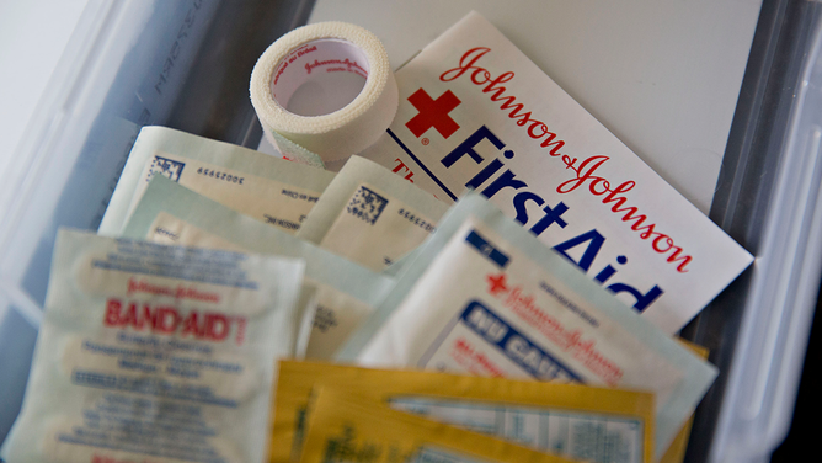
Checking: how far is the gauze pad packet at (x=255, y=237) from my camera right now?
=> 17.6 cm
